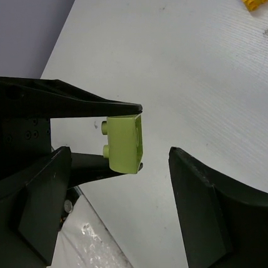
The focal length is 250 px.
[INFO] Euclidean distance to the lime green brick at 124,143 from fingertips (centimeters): 0.9
